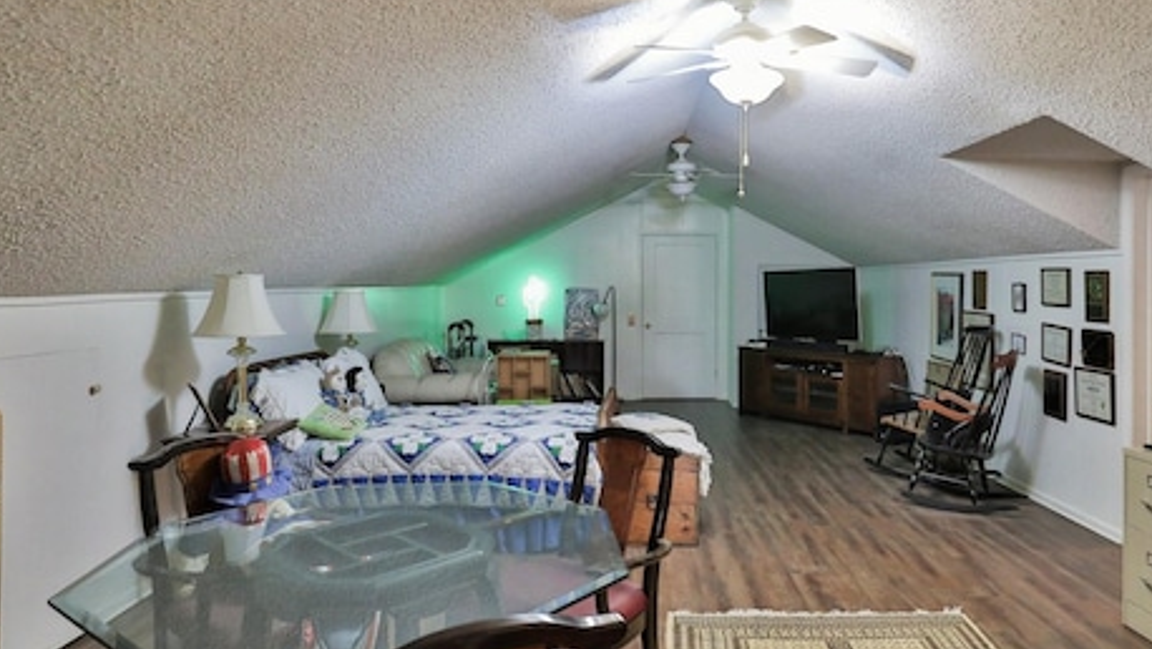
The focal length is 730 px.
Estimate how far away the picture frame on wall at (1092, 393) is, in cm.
430.9
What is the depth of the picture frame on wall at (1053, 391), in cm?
468.0
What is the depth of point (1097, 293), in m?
4.305
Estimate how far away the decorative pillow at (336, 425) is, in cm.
382.0
